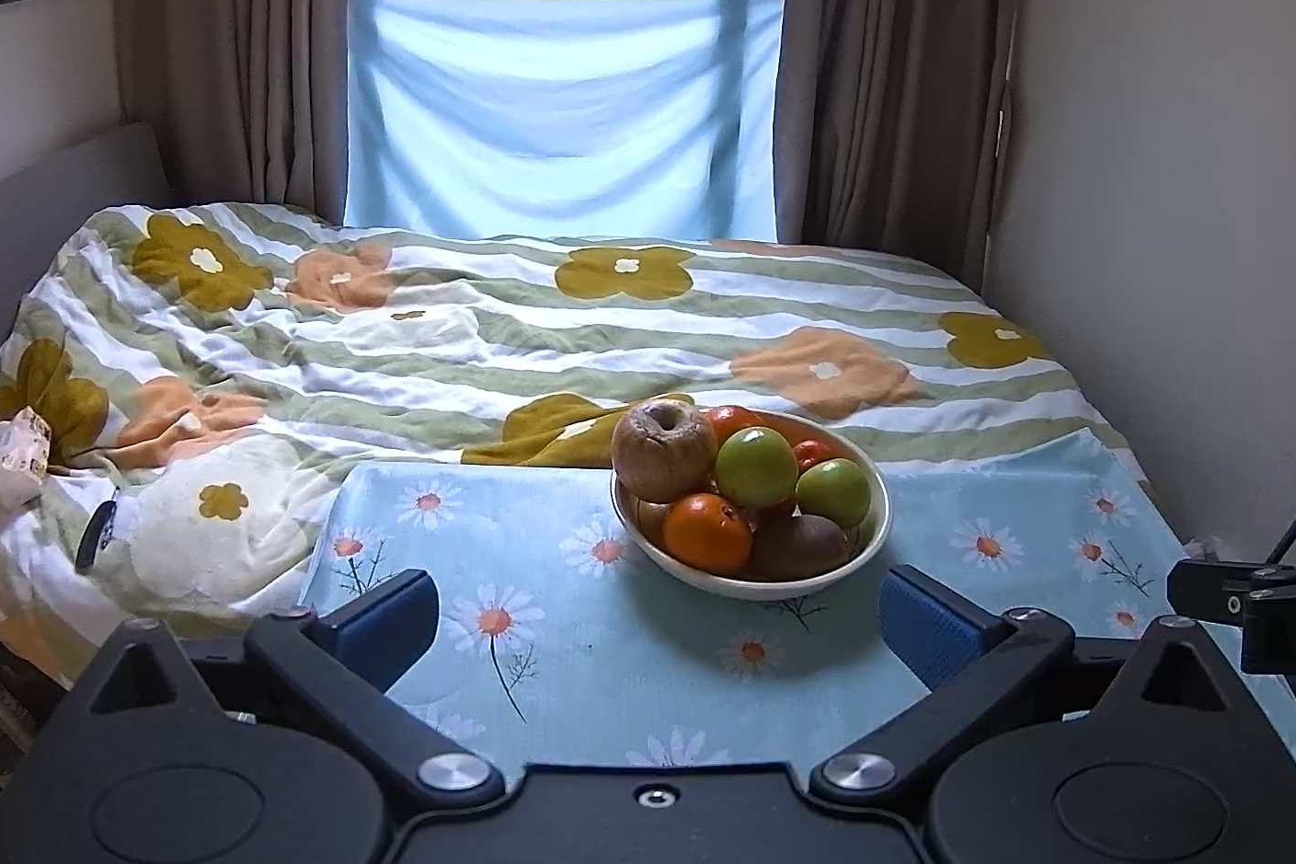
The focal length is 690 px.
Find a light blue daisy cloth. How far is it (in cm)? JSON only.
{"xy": [567, 655], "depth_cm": 39.3}
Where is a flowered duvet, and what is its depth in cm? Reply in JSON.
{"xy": [210, 364], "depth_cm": 97.9}
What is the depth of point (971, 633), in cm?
9.8
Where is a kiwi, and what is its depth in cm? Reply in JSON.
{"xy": [797, 547], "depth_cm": 42.6}
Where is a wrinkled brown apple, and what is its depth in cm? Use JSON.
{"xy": [665, 443], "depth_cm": 44.0}
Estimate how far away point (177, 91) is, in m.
1.250
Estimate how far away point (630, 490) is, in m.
0.461
